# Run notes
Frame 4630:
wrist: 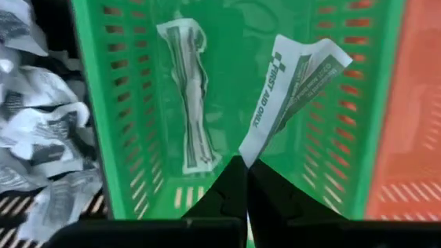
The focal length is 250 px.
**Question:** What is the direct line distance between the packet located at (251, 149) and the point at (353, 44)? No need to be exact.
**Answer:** 6 centimeters

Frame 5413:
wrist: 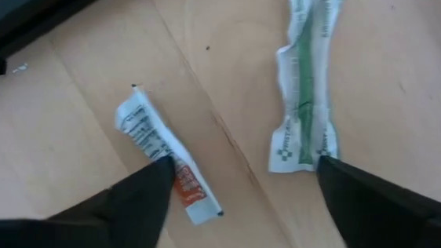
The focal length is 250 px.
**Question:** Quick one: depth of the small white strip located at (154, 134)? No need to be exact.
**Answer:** The small white strip located at (154, 134) sits about 11 centimeters away.

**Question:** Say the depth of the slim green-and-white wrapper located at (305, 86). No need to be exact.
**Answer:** Around 11 centimeters.

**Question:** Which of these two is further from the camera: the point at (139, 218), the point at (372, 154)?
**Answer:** The point at (372, 154) lies farther out.

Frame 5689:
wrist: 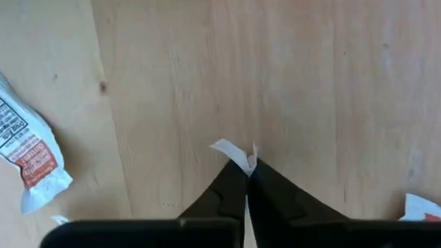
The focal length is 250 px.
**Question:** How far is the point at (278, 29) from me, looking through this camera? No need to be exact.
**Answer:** 9 centimeters.

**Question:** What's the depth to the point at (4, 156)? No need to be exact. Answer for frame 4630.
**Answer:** It's roughly 14 centimeters from the lens.

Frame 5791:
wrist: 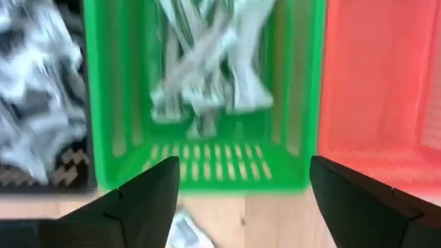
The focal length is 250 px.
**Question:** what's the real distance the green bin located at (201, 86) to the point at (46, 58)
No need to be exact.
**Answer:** 9 centimeters

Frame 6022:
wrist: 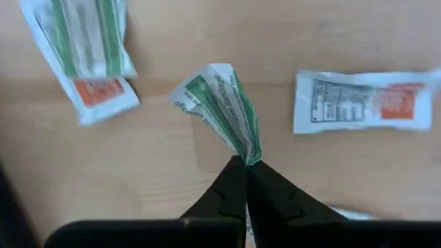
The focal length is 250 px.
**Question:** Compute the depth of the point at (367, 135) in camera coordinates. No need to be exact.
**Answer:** 13 centimeters from the camera.

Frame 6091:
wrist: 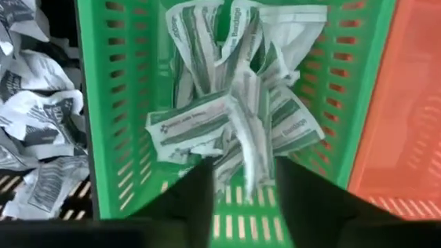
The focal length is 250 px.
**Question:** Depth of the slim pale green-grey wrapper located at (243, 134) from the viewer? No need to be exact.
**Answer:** 11 centimeters from the camera.

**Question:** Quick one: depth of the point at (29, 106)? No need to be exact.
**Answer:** Its depth is about 13 centimeters.

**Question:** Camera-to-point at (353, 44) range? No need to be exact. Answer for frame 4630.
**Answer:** 11 centimeters, roughly.

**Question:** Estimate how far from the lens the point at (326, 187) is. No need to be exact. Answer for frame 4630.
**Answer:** 14 centimeters, roughly.

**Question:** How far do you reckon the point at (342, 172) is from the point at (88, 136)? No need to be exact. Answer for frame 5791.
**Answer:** They're about 12 centimeters apart.

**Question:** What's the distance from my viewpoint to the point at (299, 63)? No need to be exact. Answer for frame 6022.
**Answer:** It's about 12 centimeters away.

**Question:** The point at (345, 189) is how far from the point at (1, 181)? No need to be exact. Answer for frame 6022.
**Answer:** My estimate is 20 centimeters.

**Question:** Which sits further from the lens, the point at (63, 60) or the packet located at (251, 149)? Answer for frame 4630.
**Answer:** The point at (63, 60), by depth.

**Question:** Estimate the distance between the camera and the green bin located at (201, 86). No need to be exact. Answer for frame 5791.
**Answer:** Roughly 15 centimeters from the viewpoint.

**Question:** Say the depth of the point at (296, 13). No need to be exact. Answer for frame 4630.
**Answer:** Approximately 13 centimeters.

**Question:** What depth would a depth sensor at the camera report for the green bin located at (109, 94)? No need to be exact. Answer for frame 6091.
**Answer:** Looks like 11 centimeters.

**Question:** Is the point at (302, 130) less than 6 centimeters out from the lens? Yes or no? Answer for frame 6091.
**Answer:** No

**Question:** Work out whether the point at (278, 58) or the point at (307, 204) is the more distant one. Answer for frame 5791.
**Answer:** the point at (307, 204)

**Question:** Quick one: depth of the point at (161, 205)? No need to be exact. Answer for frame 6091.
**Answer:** Its depth is about 6 centimeters.

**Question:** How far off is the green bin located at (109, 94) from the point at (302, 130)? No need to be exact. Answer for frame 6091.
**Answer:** Estimated: 9 centimeters.

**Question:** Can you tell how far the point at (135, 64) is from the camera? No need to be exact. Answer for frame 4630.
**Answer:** I'd estimate 12 centimeters.

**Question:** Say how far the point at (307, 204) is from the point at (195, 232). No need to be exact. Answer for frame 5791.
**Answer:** My estimate is 9 centimeters.

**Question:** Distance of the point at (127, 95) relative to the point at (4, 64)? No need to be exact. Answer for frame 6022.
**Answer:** It comes to 6 centimeters.

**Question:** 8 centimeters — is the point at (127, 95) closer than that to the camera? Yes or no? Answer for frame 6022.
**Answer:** No

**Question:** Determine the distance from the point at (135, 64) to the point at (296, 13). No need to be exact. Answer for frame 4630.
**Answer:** Approximately 9 centimeters.

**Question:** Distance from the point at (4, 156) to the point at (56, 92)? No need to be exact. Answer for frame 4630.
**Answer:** 6 centimeters

